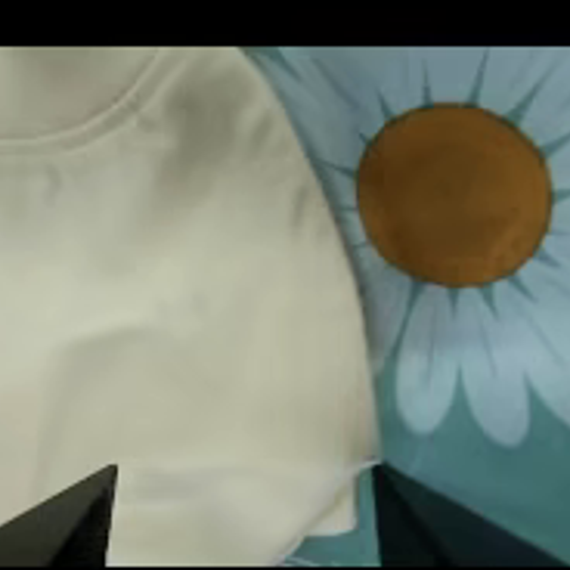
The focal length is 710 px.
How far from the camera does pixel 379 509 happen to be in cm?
18.8

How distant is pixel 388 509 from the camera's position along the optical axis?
0.18 metres

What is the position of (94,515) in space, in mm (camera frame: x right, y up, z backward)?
(-45, -55, -163)

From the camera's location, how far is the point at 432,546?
6.03 inches

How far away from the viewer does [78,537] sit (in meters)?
0.15

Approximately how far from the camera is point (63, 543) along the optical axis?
0.14 m

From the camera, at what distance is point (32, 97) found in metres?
0.18

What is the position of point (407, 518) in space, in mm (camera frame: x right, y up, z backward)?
(29, -56, -167)

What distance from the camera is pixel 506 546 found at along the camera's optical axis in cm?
14.0

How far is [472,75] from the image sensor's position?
14.3cm

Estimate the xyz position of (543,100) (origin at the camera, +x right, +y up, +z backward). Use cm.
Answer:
(4.8, 3.4, -14.1)

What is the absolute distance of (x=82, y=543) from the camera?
0.512 feet
